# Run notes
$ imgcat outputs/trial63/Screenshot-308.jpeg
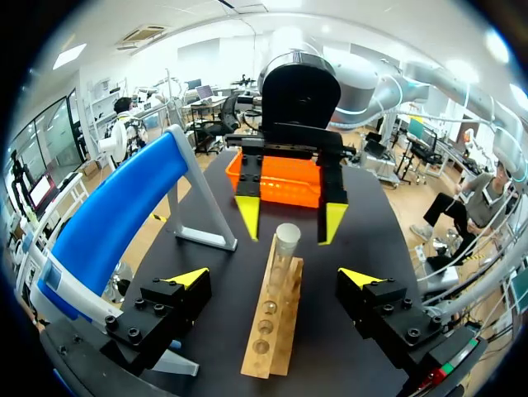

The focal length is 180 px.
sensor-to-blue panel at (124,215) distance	5.5 inches
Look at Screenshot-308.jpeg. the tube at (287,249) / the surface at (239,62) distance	216.9 inches
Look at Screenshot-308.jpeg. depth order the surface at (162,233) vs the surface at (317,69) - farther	The surface at (162,233)
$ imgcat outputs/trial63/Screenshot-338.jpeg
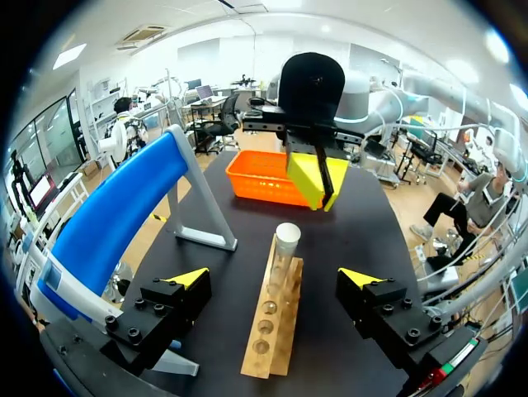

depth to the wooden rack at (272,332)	7.5 inches
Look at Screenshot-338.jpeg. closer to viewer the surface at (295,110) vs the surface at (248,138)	The surface at (295,110)
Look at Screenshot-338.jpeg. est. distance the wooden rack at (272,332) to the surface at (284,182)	13.2 inches
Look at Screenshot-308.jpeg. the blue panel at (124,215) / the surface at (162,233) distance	11.6 inches
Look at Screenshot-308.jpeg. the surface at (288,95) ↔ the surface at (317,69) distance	1.4 inches
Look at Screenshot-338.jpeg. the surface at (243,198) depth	20.0 inches
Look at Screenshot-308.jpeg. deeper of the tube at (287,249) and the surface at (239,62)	The surface at (239,62)
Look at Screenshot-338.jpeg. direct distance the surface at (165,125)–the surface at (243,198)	166.3 inches
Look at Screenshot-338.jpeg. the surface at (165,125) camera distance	130.4 inches
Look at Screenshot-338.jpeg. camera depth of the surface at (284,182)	17.1 inches
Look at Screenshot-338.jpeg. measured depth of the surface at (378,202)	20.9 inches
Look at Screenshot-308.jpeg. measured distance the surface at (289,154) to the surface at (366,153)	85.6 inches
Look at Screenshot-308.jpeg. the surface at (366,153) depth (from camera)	75.3 inches
